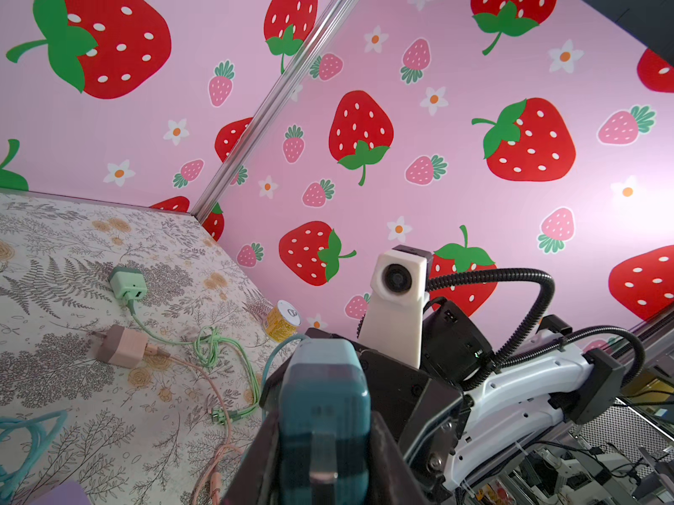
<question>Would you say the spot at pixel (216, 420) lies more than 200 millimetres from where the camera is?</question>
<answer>yes</answer>
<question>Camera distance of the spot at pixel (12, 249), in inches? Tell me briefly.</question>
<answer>The z-distance from the camera to the spot at pixel (12, 249) is 14.2 inches.</answer>
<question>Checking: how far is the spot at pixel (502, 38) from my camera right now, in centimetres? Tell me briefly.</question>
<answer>The distance from the camera to the spot at pixel (502, 38) is 66.7 centimetres.</answer>
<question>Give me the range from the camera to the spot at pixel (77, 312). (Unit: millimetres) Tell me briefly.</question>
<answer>The spot at pixel (77, 312) has a depth from the camera of 362 millimetres.</answer>
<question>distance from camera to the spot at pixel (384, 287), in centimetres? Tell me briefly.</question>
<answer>The spot at pixel (384, 287) sits 21.3 centimetres from the camera.</answer>
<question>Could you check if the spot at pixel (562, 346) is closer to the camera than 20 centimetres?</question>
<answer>no</answer>
